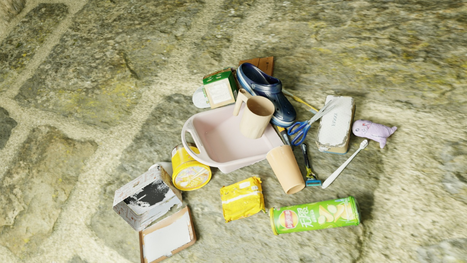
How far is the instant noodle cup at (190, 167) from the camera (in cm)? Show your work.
Edge pixels: (190, 142), (190, 190)
Physical size: about 15.0 cm
Apparent size = 190 - 142 = 48 px
Focal length: about 330 px
Depth = focal length * physical size / apparent size = 330 * 15.0 / 48 = 103.1 cm
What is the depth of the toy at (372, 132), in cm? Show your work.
Edge pixels: (355, 121), (388, 137)
Physical size: about 10.0 cm
Apparent size = sqrt((388 - 355)^2 + (137 - 121)^2) = 37 px
Depth = focal length * physical size / apparent size = 330 * 10.0 / 37 = 89.2 cm
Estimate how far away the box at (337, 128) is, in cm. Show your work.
Edge pixels: (341, 96), (330, 152)
Physical size: about 16.6 cm
Apparent size = sqrt((341 - 330)^2 + (152 - 96)^2) = 57 px
Depth = focal length * physical size / apparent size = 330 * 16.6 / 57 = 96.1 cm
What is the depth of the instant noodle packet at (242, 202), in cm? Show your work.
Edge pixels: (222, 206), (263, 195)
Physical size: about 12.2 cm
Apparent size = sqrt((263 - 222)^2 + (206 - 195)^2) = 42 px
Depth = focal length * physical size / apparent size = 330 * 12.2 / 42 = 95.9 cm
